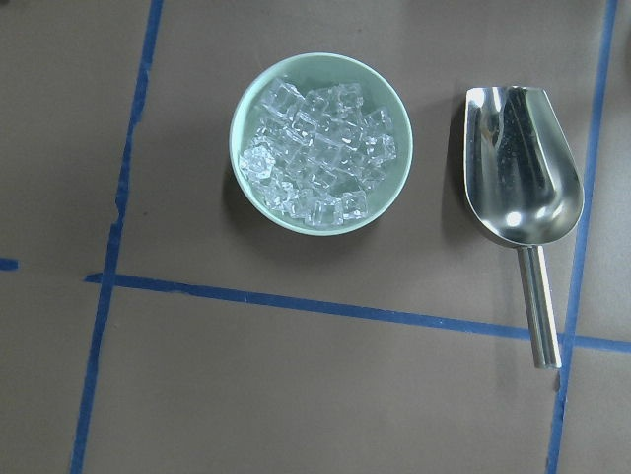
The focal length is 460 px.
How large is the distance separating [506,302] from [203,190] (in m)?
0.280

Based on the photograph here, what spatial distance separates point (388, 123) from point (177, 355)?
0.253m

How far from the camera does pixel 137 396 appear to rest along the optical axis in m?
0.372

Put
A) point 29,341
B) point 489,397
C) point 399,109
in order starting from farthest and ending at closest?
1. point 489,397
2. point 29,341
3. point 399,109

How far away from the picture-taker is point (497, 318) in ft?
1.316

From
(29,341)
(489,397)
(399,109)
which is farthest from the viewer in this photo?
(489,397)

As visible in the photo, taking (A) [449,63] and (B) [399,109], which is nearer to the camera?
(B) [399,109]

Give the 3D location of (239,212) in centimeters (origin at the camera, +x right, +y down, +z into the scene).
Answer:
(-6.5, -1.9, 38.4)

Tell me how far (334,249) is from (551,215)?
181mm

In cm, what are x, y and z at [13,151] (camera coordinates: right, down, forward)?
(-24.7, -6.8, 36.9)

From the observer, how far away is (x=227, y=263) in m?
0.382

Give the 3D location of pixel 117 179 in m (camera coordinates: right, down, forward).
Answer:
(-0.164, -0.046, 0.376)

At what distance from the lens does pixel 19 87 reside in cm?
37.1

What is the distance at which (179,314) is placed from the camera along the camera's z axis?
377 millimetres

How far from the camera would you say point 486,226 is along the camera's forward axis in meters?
0.356

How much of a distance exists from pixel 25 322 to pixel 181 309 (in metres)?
0.124

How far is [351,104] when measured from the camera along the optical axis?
359 mm

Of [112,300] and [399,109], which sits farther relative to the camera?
[112,300]

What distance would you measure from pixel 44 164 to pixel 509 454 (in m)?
0.464

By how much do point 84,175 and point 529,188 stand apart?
1.208 feet

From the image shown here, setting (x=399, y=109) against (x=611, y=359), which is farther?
(x=611, y=359)

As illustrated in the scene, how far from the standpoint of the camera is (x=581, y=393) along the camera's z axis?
0.406 m

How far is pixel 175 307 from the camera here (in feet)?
1.237
